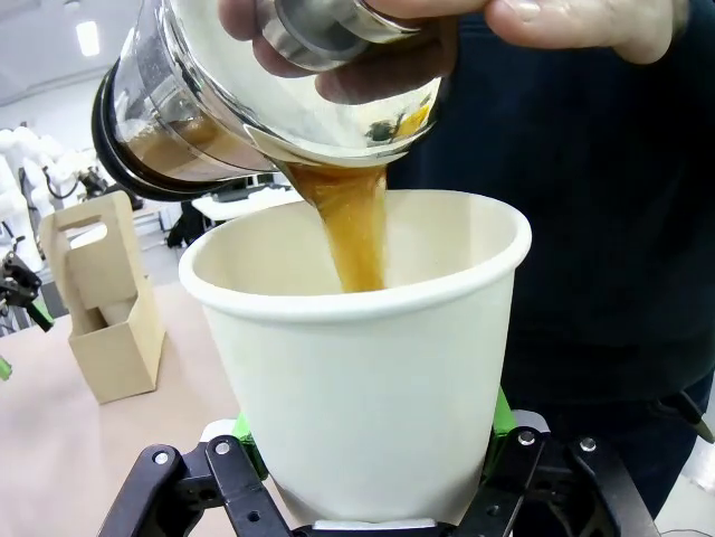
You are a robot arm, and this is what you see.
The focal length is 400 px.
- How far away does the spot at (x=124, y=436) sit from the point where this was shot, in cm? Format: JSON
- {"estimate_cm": 35.3}
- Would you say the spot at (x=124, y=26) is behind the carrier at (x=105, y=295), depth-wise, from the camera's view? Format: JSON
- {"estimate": true}
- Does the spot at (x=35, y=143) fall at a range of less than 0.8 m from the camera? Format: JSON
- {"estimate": false}
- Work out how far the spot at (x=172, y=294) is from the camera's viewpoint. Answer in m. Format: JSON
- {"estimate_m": 0.717}
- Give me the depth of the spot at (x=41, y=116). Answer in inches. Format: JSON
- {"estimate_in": 171.2}
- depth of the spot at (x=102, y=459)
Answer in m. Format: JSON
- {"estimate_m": 0.319}
